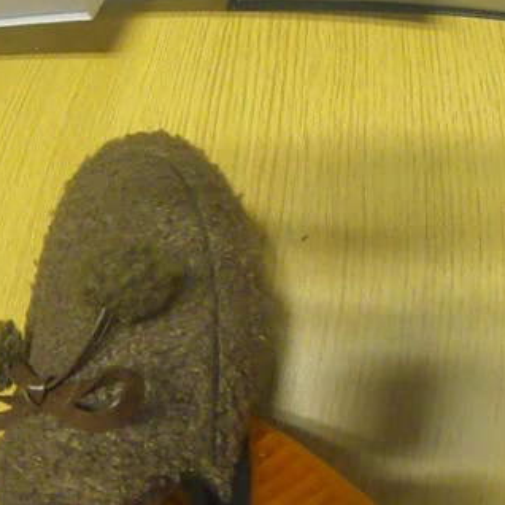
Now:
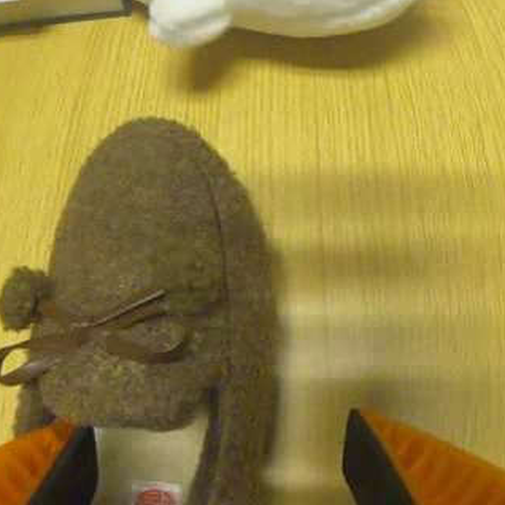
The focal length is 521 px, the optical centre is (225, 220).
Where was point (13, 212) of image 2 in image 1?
[485, 277]
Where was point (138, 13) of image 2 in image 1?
out of view
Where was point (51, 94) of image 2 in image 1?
[492, 112]
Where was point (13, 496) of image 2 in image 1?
on the gripper
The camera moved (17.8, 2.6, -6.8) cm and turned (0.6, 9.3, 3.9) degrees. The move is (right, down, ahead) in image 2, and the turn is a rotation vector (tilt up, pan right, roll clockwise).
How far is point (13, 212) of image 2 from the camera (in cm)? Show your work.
In image 1: (485, 277)
Lens distortion: too large to triangulate
Estimated depth ≈ 25.6 cm
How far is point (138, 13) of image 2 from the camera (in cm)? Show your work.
In image 1: out of view, so can't triangulate
Estimated depth ≈ 30.1 cm
